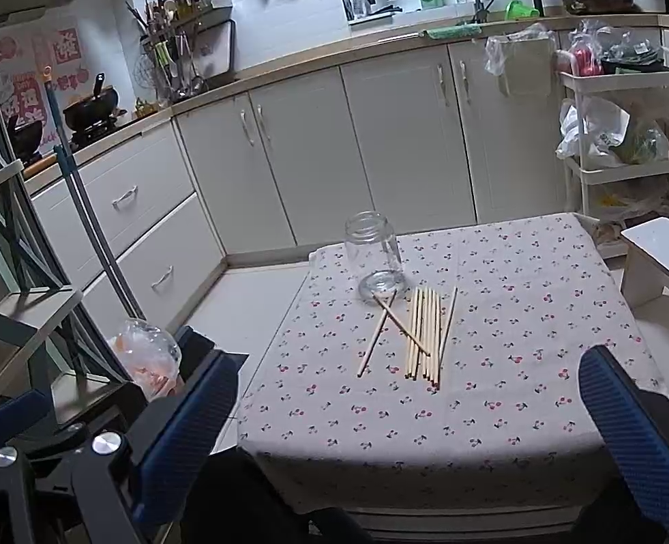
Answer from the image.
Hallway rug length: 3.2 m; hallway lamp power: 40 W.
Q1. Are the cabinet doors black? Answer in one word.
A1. No

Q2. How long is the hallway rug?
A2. 3.2 m

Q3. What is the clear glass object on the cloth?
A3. A jar

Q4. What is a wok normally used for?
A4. Cooking or frying food

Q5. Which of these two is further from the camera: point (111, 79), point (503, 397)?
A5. point (111, 79)

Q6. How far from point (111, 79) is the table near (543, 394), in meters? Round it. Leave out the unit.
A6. 2.5

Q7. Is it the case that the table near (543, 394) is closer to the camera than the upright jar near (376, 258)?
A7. Yes

